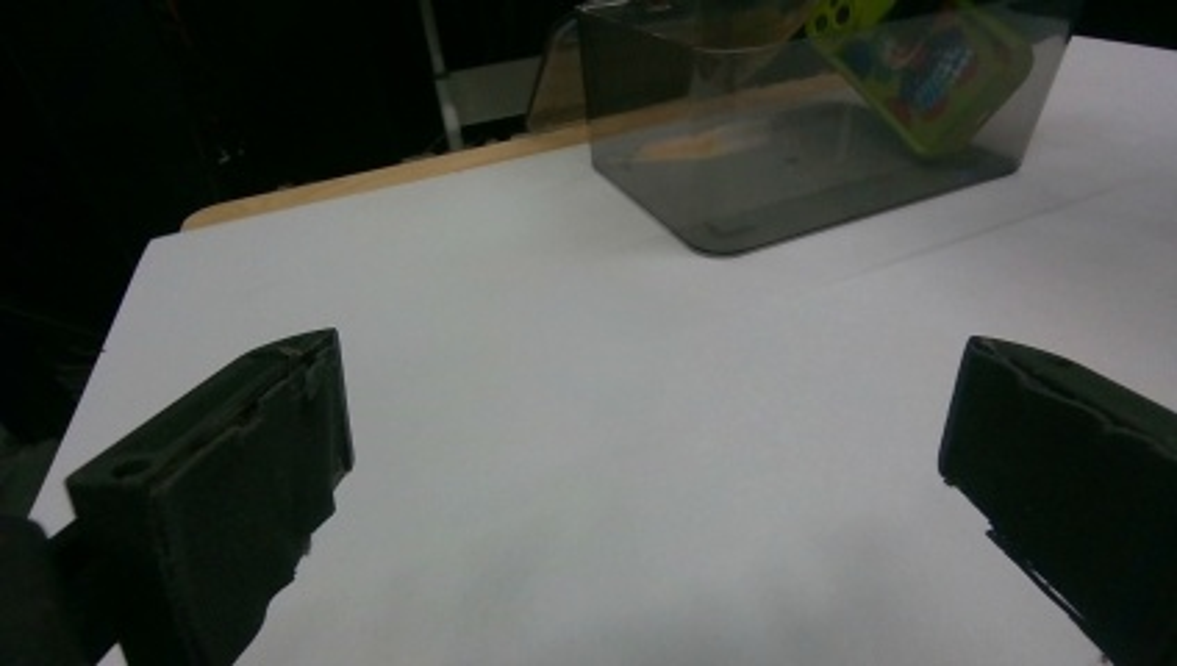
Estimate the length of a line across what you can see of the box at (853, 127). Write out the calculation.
Physical size ≈ 25.0 cm
Edge pixels: (592, 127), (1031, 127)
Size in pixels = 1031 - 592 = 439 px
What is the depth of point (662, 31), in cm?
40.0
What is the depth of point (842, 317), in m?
0.260
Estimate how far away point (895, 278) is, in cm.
28.0
